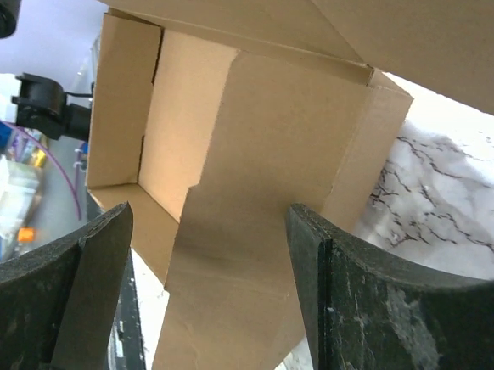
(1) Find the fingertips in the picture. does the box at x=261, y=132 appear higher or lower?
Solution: higher
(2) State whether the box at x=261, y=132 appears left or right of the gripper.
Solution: right
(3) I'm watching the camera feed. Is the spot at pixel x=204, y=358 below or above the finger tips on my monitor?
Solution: below
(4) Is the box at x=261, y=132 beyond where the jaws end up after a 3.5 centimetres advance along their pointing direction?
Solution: no
